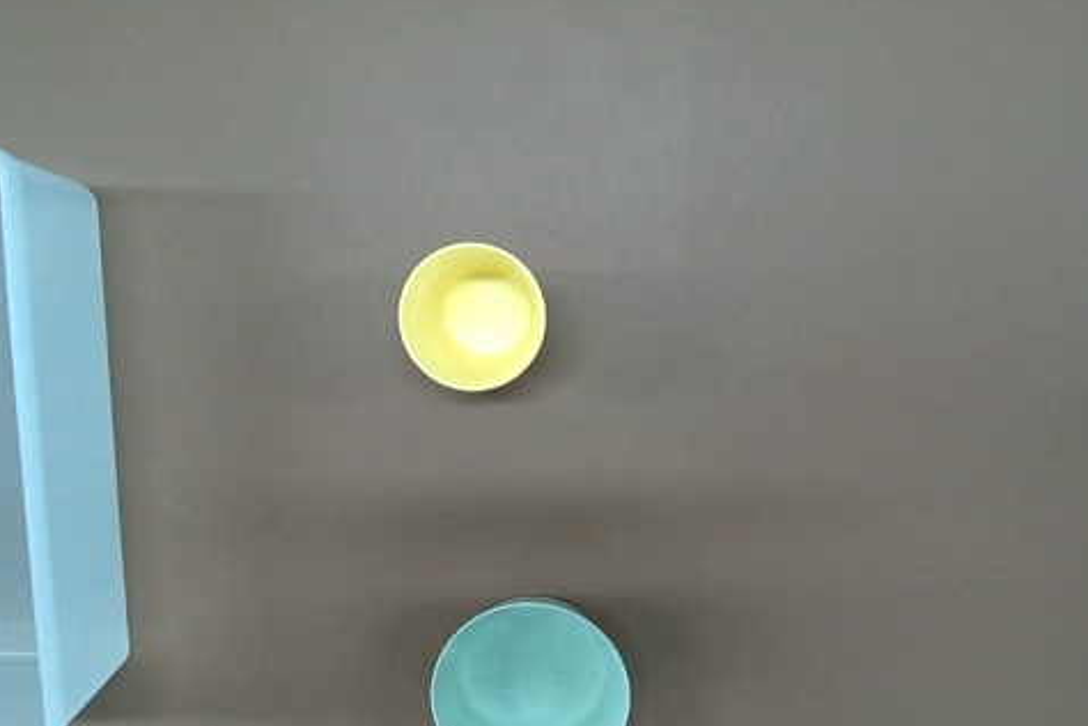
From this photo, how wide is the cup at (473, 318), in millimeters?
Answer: 84 millimeters
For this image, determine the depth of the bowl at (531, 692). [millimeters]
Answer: 582 millimeters
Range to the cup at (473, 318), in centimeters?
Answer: 53.6 centimeters
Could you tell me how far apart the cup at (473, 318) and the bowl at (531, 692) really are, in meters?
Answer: 0.246 meters
